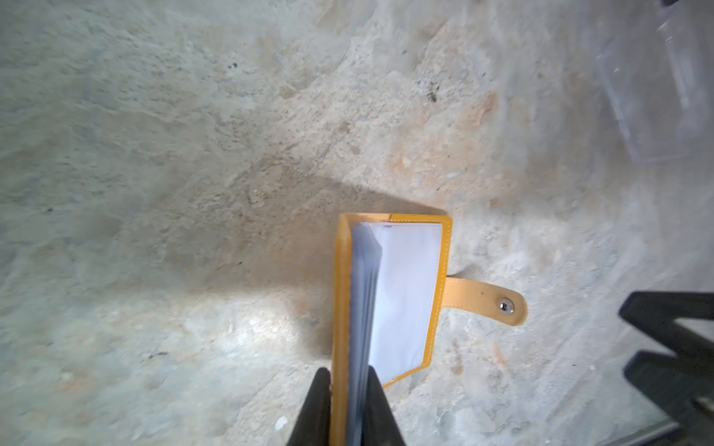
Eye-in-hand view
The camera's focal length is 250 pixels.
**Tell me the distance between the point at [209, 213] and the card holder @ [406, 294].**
I'd say 0.12 metres.

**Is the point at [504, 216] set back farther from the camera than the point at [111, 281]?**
Yes

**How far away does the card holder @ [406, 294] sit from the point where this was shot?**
I'd say 0.16 metres.

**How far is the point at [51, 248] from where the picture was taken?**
Around 0.11 metres.

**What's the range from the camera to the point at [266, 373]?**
0.15 metres, roughly.

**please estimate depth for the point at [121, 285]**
Maybe 0.12 metres.

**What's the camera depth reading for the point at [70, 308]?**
0.11 metres, roughly.

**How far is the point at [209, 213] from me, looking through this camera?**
That's 0.12 metres.

